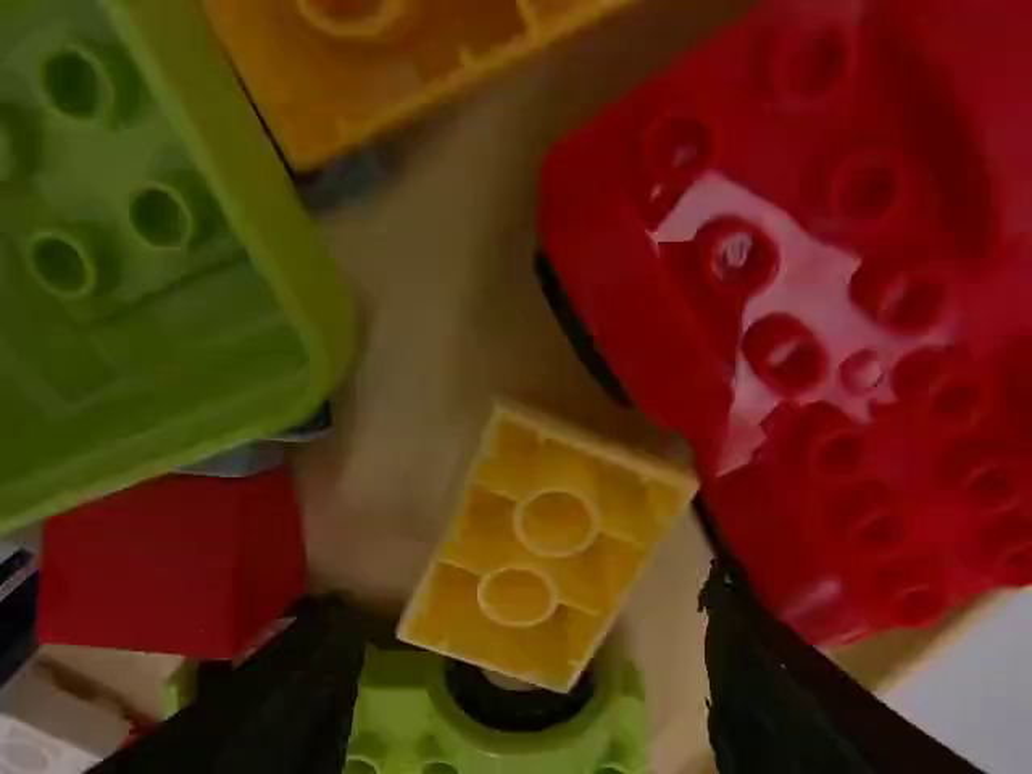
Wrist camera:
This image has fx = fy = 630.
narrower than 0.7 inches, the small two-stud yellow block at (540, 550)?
No.

